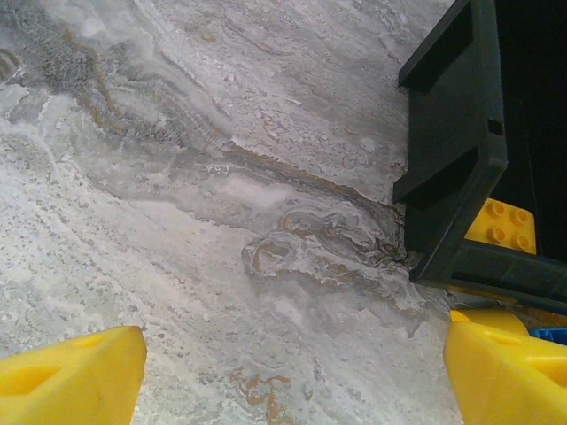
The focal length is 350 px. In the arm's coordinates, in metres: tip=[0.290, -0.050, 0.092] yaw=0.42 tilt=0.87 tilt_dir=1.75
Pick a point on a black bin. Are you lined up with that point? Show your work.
Black bin: at (452, 168)
Going straight down, the gripper lands at: (247, 348)
Gap right in the picture ≈ 0.083 m
Gap up in the picture ≈ 0.077 m
Picture right, in the arm's axes = (cos(yaw), sin(yaw)) = (cos(0.42), sin(0.42)) = (0.913, 0.408)
Picture up, in the arm's axes = (-sin(yaw), cos(yaw)) = (-0.408, 0.913)
Move = gap right × picture right + gap up × picture up = 0.083 × (0.913, 0.408) + 0.077 × (-0.408, 0.913) = (0.044, 0.104) m
New position = tip + move = (0.290, -0.050) + (0.044, 0.104) = (0.334, 0.054) m
Length of the move = √(0.044² + 0.104²) = 0.113 m
Lined up (within 0.02 m)? 0.113 ≥ 0.02, so no
